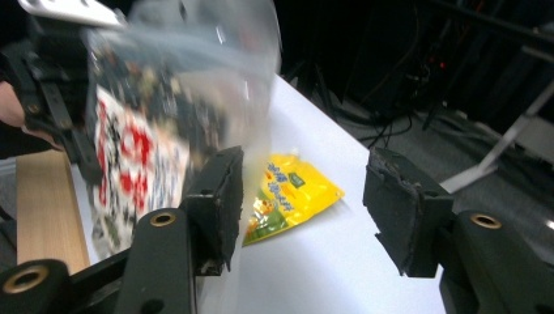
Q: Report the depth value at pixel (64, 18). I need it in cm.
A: Roughly 21.0 cm.
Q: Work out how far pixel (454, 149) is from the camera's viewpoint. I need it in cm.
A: Roughly 172.7 cm.
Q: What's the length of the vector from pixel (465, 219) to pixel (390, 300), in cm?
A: Roughly 35.1 cm.
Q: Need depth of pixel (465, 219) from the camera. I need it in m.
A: Roughly 0.064 m.
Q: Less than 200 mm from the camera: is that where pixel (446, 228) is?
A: Yes.
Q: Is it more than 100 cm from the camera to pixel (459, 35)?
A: Yes.
